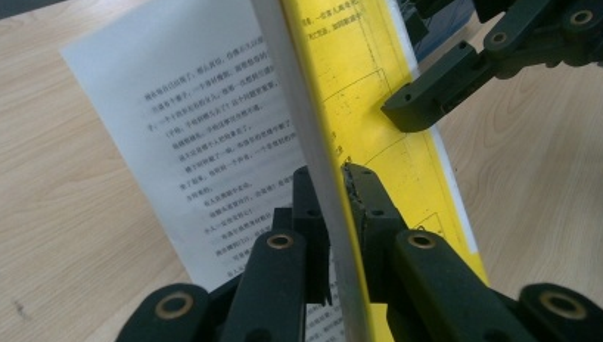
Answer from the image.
In this picture, how far from the camera is the surface at column 149, row 208 in mm?
Answer:
The estimated depth of the surface at column 149, row 208 from the camera is 228 millimeters.
In this picture, how far from the camera is the surface at column 549, row 151 in mm?
Answer:
The estimated depth of the surface at column 549, row 151 from the camera is 313 millimeters.
In this picture, how far from the camera is the surface at column 105, row 232 in mm?
Answer:
The estimated depth of the surface at column 105, row 232 from the camera is 215 millimeters.
